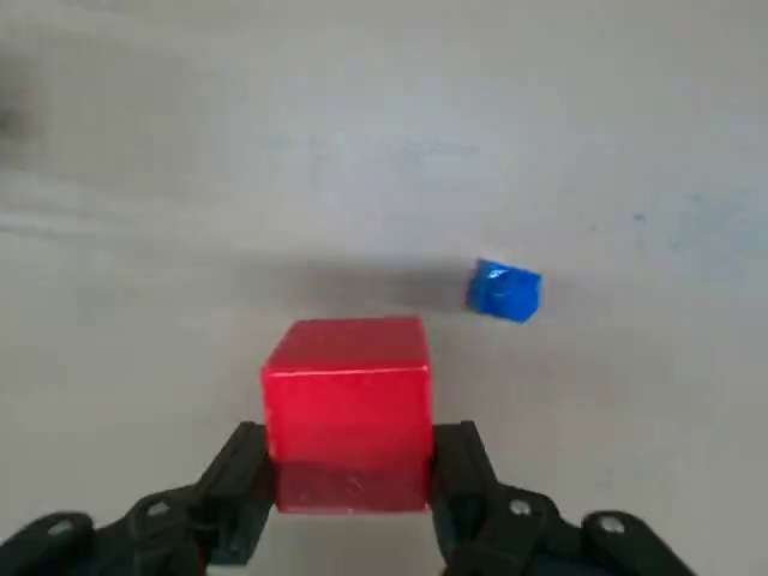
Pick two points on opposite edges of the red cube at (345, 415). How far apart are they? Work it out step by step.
Real span ≈ 4.3 cm
Edge pixels: (266, 417), (429, 413)
Span in the image = √((429 − 266)² + (417 − 413)²) = 163 px
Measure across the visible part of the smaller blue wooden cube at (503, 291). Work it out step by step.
Real span ≈ 3.1 cm
Edge pixels: (498, 316), (510, 267)
Span in the image = √((510 − 498)² + (316 − 267)²) = 50 px
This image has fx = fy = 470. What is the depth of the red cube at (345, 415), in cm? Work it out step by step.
Depth = focal length × real span ÷ span in the image = 470 × 4.3 ÷ 163 = 12.4 cm
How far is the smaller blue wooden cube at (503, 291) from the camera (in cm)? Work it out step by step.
Depth = focal length × real span ÷ span in the image = 470 × 3.1 ÷ 50 = 29.1 cm
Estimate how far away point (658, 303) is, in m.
0.31
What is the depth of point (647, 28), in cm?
28.2
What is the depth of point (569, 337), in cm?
31.5
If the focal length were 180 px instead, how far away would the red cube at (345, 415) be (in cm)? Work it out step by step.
Depth = focal length × real span ÷ span in the image = 180 × 4.3 ÷ 163 = 4.7 cm
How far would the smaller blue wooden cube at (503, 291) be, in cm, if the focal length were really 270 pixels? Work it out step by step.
Depth = focal length × real span ÷ span in the image = 270 × 3.1 ÷ 50 = 16.7 cm
